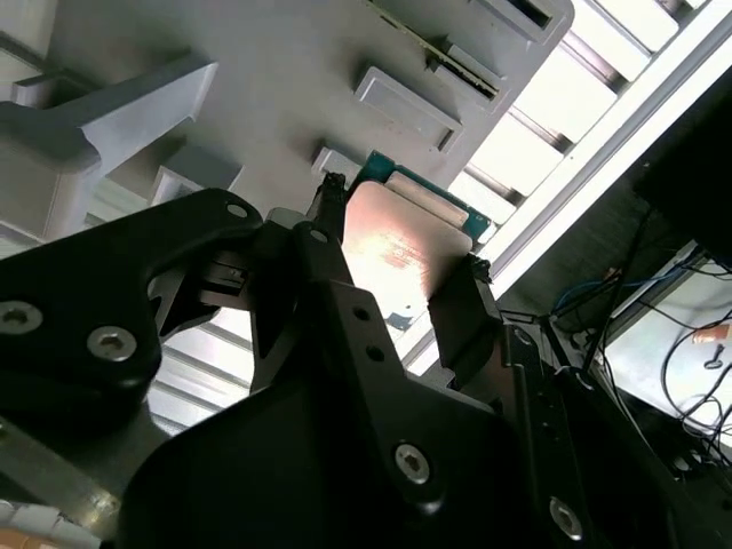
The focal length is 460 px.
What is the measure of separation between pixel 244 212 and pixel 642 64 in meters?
0.23

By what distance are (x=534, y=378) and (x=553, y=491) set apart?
0.03 meters

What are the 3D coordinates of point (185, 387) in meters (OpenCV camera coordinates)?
(-0.146, 0.094, 0.371)

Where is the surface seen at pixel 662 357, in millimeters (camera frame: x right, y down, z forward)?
(859, 245, 1292)

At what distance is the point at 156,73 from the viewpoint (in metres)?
0.19

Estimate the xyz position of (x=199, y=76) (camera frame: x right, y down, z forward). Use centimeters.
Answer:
(-8.1, -9.7, 22.3)

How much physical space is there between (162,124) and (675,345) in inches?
57.63

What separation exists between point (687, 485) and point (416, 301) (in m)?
2.06

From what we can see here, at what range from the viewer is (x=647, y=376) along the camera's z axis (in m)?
1.34

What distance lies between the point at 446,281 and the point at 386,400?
0.284 feet

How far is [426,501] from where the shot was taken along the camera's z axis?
0.06 m

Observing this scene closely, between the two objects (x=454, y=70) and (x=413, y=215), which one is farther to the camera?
(x=454, y=70)

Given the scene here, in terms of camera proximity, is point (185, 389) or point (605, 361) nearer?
point (185, 389)

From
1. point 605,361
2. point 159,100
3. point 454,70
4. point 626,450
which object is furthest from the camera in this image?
point 605,361

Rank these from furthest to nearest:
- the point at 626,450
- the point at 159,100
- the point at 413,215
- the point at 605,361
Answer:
the point at 605,361 > the point at 159,100 > the point at 413,215 > the point at 626,450

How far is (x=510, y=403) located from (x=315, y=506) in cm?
4.7

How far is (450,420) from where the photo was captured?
0.08m

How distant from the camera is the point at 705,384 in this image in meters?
1.35

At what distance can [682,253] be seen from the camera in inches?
38.53

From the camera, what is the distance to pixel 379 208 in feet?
0.46

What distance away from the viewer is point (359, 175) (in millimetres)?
134

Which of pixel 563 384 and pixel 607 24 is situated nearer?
pixel 563 384

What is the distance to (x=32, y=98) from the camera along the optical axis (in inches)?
8.29
